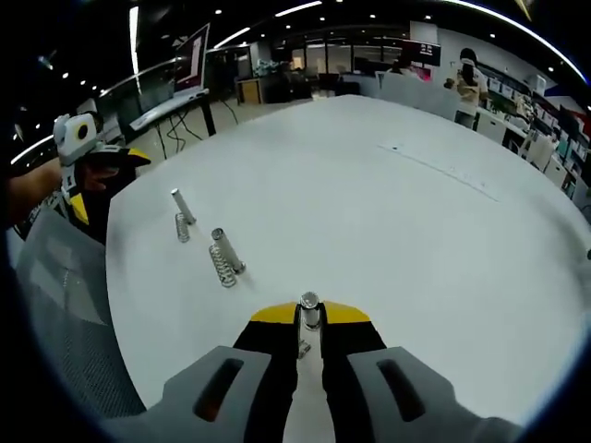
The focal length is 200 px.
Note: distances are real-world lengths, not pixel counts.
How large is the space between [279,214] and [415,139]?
0.43 metres

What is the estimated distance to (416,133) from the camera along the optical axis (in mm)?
471

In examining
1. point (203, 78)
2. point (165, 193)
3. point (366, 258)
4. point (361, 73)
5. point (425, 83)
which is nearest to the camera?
point (366, 258)

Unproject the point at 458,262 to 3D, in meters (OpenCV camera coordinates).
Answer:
(0.182, 0.051, 0.170)

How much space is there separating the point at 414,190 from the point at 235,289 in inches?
11.18

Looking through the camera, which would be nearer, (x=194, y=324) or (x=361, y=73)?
(x=194, y=324)

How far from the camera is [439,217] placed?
224mm

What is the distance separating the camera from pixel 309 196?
0.28 m

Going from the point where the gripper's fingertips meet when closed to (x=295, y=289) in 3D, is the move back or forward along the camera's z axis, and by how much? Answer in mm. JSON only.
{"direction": "forward", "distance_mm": 49}

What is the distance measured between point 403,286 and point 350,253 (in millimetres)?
66

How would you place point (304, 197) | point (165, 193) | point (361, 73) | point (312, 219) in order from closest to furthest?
point (312, 219)
point (304, 197)
point (165, 193)
point (361, 73)

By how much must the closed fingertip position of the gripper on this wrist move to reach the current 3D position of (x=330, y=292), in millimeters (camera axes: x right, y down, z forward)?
(21, 6, 44)

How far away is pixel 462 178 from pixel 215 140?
634 mm

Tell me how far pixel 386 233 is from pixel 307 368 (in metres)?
0.17

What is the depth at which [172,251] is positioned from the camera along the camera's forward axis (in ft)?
0.71

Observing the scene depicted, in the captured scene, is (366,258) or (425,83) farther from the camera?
(425,83)

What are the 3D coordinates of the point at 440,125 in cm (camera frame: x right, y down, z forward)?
(55.2, -36.9, 57.0)

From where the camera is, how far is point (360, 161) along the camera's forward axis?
342 millimetres

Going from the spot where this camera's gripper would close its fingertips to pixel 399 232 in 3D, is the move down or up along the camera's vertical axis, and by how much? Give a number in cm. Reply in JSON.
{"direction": "up", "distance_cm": 4.5}

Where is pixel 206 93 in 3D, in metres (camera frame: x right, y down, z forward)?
(-0.299, -0.388, 0.463)

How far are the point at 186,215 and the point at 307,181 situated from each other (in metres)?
0.19

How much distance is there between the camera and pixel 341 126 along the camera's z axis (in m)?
0.49

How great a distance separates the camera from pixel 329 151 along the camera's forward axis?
0.38 m

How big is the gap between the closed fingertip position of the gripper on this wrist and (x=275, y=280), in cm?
6.5

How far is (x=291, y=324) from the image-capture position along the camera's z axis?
81mm

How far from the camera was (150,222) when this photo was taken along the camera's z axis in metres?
0.26
